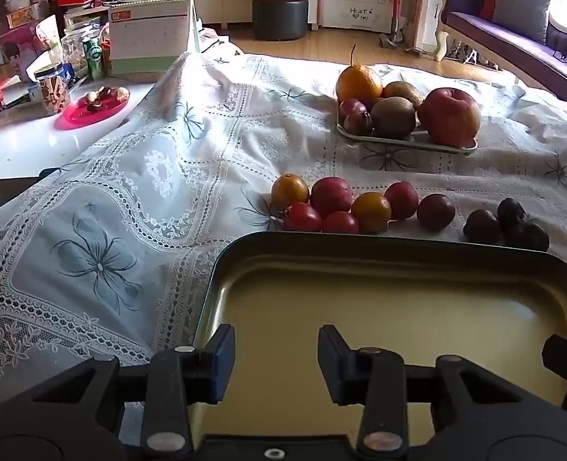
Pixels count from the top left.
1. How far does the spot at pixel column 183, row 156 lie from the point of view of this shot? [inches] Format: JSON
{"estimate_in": 15.7}
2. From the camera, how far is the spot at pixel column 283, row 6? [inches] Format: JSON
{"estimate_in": 84.6}
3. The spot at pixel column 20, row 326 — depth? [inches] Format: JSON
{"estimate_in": 6.5}
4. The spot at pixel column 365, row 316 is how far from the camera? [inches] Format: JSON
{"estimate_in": 10.3}
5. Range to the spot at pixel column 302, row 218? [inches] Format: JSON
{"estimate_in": 13.1}
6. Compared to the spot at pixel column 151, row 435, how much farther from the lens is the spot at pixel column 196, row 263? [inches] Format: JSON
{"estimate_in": 8.6}
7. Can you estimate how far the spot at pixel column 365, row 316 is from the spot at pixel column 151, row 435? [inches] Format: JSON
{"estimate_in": 8.7}
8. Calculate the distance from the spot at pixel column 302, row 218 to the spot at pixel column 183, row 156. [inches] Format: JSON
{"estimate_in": 6.3}
